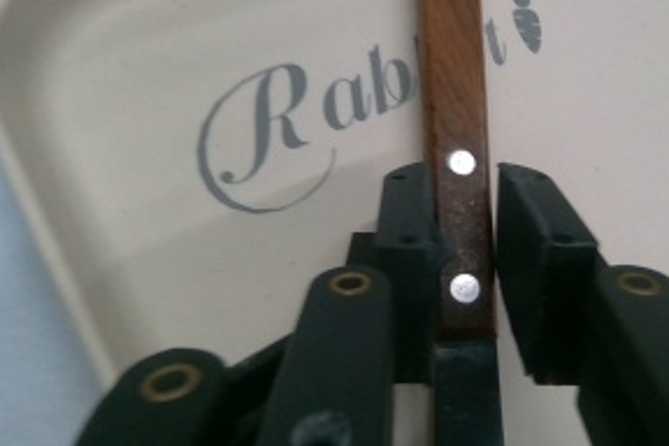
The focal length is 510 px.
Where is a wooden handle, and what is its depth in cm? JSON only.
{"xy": [449, 15], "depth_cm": 10.2}
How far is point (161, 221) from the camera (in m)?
0.102
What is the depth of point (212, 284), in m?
0.101
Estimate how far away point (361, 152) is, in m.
0.118
